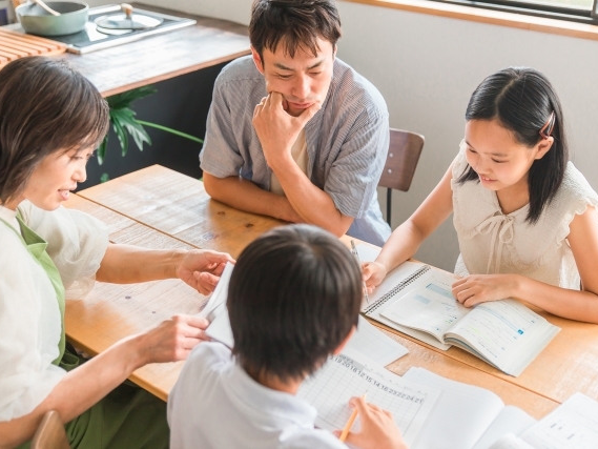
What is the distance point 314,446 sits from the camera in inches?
35.2

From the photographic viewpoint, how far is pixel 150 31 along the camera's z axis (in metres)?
2.94

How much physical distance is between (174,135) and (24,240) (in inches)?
76.1

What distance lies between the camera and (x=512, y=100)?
1.44 meters

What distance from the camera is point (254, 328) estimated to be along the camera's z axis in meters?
0.90

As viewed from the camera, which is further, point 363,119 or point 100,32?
point 100,32

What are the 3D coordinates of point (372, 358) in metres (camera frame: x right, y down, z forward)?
(0.14, 0.25, 1.31)

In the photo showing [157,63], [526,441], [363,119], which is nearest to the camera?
[526,441]

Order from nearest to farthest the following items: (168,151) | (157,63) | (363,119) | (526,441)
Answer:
(526,441) → (363,119) → (157,63) → (168,151)

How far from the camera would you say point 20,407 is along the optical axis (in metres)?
1.11

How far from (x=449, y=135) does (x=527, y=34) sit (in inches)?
18.0

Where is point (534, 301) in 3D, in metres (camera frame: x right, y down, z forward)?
(0.47, 0.15, 1.43)

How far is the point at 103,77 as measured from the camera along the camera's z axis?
8.03 feet

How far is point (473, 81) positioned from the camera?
2502 millimetres

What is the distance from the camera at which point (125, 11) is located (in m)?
3.04

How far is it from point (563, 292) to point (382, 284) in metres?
0.37

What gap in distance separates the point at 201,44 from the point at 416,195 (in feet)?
3.44

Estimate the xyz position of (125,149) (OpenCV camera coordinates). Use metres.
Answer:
(-0.70, -0.30, 2.85)

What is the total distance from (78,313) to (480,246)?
953mm

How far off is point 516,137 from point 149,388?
869 mm

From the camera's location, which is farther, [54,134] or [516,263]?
[516,263]

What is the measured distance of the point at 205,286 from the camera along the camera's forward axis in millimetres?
1461

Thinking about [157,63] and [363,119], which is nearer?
[363,119]
